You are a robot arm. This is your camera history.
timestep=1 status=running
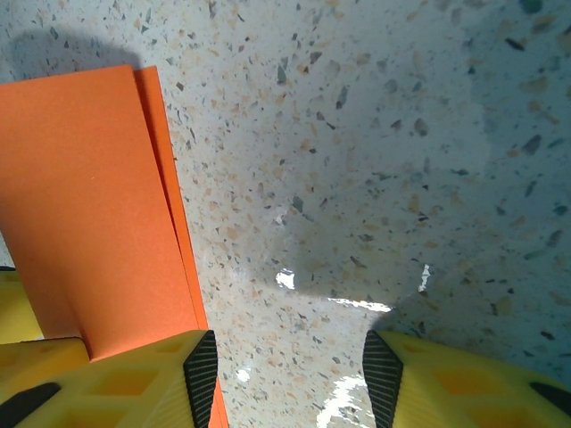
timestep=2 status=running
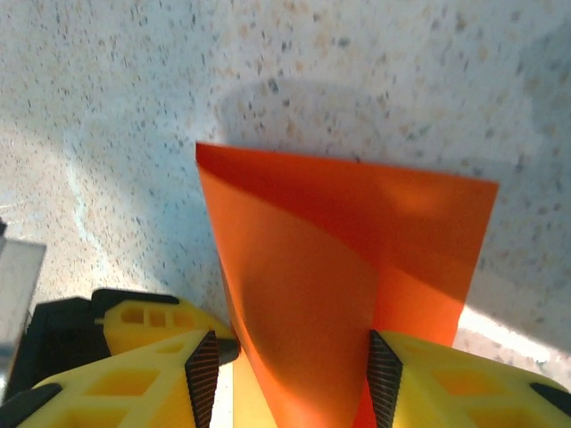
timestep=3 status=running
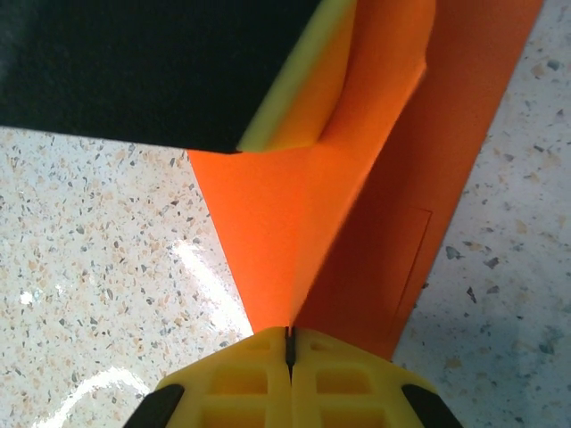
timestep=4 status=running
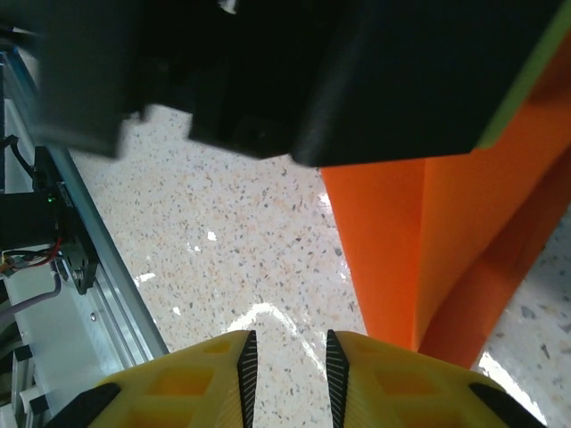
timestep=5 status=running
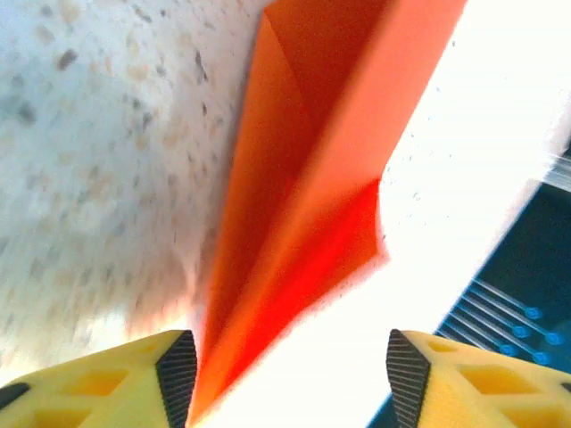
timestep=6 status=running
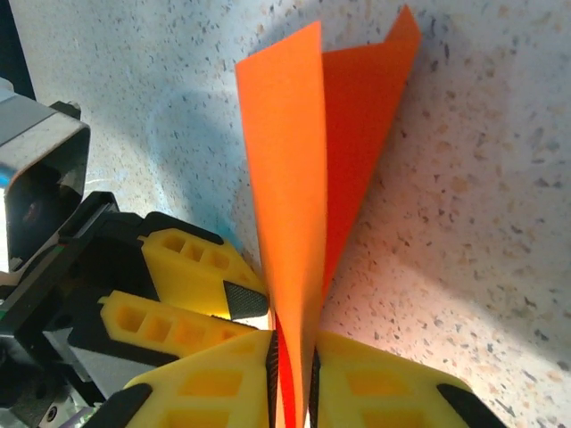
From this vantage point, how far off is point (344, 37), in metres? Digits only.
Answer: 0.101
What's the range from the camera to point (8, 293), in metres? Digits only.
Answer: 0.133
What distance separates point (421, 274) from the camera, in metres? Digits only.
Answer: 0.104
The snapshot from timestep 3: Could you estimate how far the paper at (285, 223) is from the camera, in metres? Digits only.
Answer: 0.113
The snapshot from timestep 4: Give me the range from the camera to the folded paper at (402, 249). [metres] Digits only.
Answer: 0.133
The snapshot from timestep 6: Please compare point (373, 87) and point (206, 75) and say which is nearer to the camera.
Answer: point (373, 87)
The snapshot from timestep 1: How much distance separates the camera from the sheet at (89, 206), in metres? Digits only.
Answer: 0.126
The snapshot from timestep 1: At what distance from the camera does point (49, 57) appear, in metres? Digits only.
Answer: 0.131
